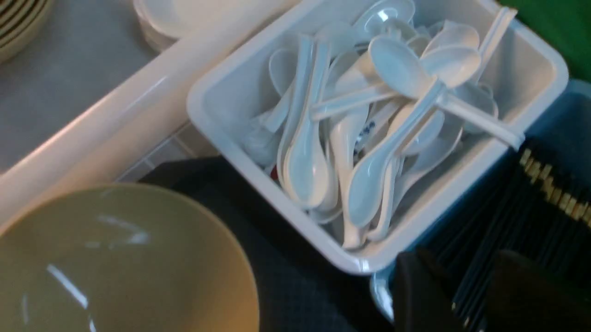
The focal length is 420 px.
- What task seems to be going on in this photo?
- Tableware seems to be being sorted or picked up.
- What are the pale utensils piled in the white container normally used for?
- Eating soup
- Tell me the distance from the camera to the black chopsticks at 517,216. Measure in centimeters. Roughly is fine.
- Estimated at 44 cm.
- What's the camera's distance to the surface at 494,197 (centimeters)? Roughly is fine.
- About 44 cm from the camera.
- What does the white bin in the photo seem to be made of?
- The white bin seems to be made of plastic.
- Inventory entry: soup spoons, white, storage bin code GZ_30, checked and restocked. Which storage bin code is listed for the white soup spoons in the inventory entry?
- The storage bin code listed is GZ_30.
